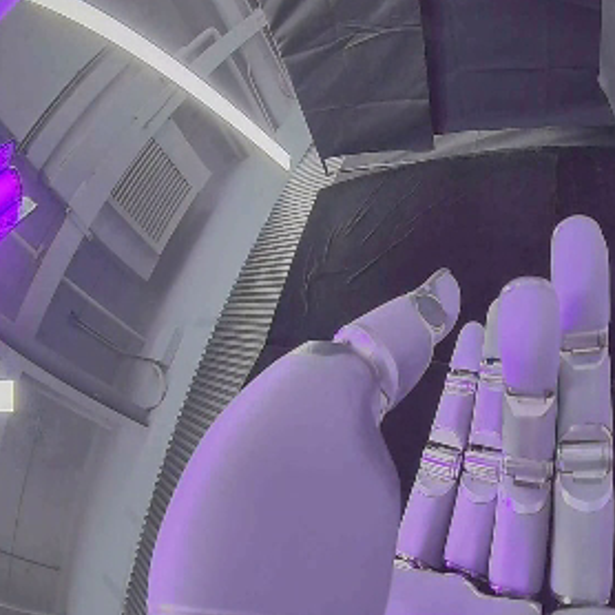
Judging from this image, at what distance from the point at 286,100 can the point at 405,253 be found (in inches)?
98.85

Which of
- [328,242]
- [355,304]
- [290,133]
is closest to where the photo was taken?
[355,304]

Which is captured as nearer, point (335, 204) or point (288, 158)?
point (335, 204)

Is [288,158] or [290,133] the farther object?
[290,133]

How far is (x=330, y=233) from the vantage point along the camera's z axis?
128.2 centimetres

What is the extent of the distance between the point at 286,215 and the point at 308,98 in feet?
1.634

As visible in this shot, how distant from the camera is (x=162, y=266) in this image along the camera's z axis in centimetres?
183.7

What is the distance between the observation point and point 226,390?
46.43 inches

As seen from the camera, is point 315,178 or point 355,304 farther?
point 315,178

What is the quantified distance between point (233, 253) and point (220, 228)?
0.273 metres

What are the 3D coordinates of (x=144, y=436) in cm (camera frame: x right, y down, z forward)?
(-81.8, 45.3, 133.8)

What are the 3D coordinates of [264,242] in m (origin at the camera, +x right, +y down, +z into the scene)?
(-0.232, -0.279, 1.630)

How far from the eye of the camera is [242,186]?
207.0cm

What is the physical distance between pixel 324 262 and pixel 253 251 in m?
0.584

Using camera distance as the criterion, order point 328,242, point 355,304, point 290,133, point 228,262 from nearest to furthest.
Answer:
point 355,304, point 328,242, point 228,262, point 290,133

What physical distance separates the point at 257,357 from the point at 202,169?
132.1cm

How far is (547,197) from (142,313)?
2027 mm

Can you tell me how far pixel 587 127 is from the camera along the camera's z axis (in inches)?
28.58

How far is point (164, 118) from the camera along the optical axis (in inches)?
61.14

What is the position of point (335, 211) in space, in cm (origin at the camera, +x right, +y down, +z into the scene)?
(11.5, -35.0, 136.0)

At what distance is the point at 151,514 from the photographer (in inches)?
44.48

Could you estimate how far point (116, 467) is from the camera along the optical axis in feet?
4.443

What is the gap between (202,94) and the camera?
1.480 meters
